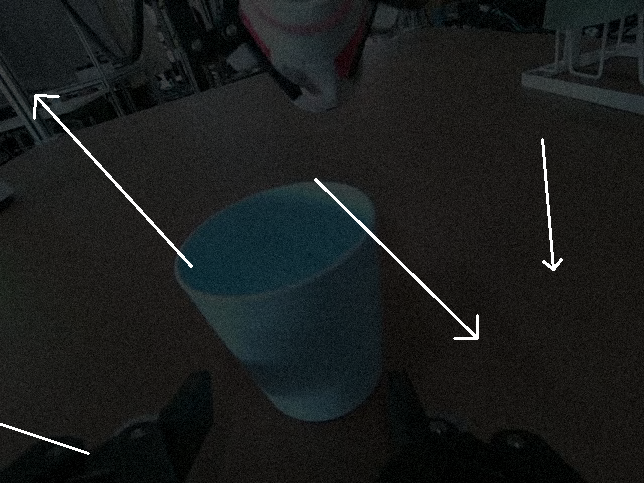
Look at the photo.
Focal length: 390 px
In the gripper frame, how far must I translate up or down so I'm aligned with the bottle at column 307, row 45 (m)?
Moving 0.148 m up aligns it.
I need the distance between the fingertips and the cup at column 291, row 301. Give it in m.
My estimate: 0.055 m.
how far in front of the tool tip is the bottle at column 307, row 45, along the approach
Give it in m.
Approx. 0.055 m.
